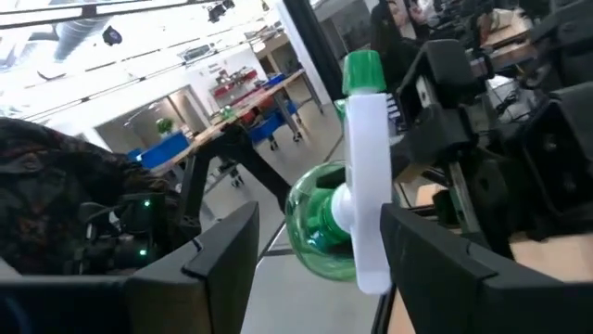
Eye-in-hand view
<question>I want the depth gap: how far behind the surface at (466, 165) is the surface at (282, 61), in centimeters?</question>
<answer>540</answer>
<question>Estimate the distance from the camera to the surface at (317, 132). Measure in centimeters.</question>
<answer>492</answer>
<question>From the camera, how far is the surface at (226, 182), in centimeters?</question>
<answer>432</answer>
